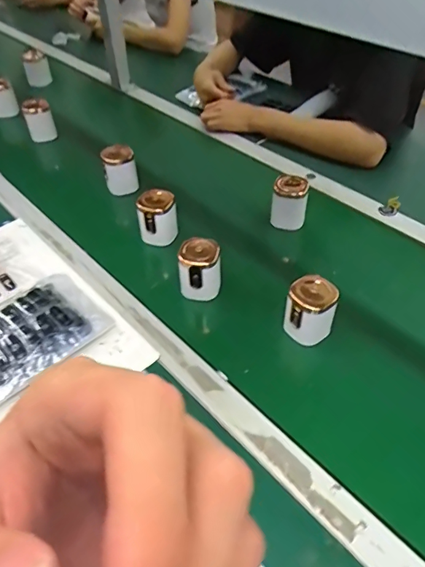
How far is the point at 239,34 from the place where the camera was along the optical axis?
112.6cm

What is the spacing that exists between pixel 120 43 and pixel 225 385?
935 mm

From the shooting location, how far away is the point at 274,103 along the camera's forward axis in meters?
1.139

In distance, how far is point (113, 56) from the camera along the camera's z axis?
43.28 inches

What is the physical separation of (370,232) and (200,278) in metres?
0.337

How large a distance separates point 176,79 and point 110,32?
0.266 m

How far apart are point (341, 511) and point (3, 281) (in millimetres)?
556

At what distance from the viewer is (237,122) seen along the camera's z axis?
96.1cm

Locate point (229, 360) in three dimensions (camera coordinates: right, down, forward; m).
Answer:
(0.029, 0.132, 0.768)

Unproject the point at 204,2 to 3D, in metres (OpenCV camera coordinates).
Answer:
(-0.028, -0.936, 1.497)

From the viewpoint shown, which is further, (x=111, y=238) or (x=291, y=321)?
(x=111, y=238)

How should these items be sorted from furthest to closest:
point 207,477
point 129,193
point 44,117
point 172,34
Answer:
point 172,34 > point 44,117 > point 129,193 > point 207,477

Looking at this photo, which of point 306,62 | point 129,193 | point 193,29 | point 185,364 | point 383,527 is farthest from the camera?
point 193,29

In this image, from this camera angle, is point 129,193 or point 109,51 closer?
point 129,193

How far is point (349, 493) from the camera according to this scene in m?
0.455

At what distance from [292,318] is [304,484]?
0.196 meters

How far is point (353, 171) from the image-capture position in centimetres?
96.9

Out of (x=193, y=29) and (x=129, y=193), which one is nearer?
(x=129, y=193)

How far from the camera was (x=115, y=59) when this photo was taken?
3.612 feet

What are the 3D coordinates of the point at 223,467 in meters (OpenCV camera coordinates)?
(0.002, 0.042, 0.103)

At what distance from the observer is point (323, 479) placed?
461mm

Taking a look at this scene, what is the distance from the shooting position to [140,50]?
1185 millimetres

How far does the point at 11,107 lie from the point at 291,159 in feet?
2.177
